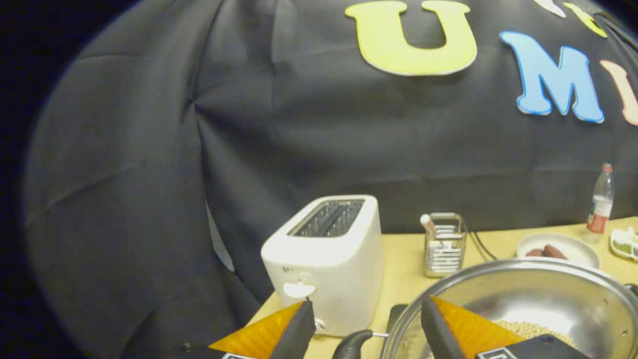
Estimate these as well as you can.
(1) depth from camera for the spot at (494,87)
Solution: roughly 41.3 centimeters
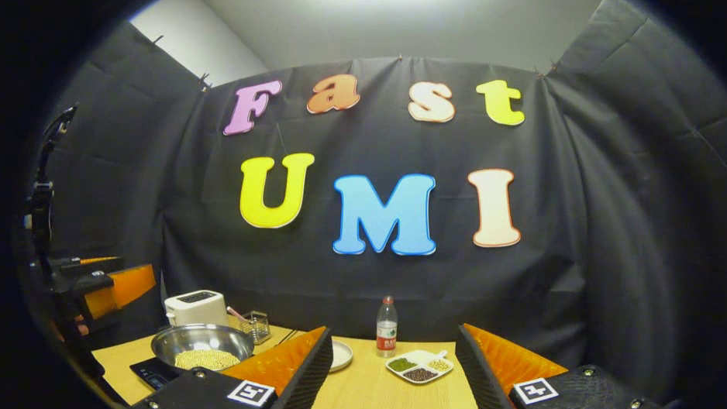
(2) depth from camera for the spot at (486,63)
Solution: roughly 88.8 centimeters
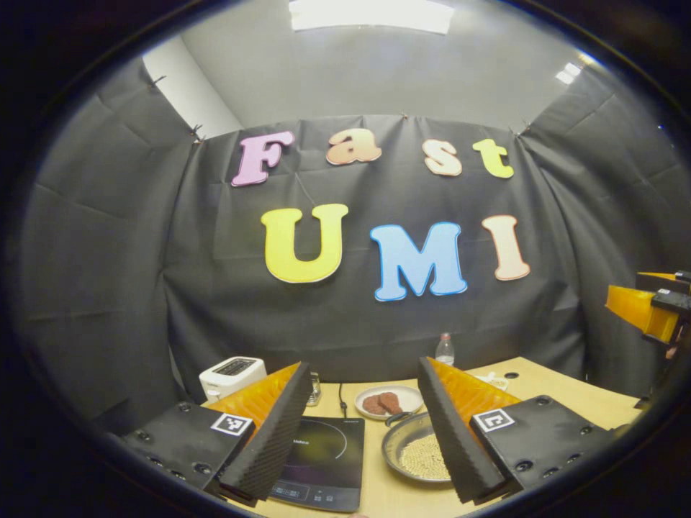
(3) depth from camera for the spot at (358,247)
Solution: roughly 90.0 centimeters
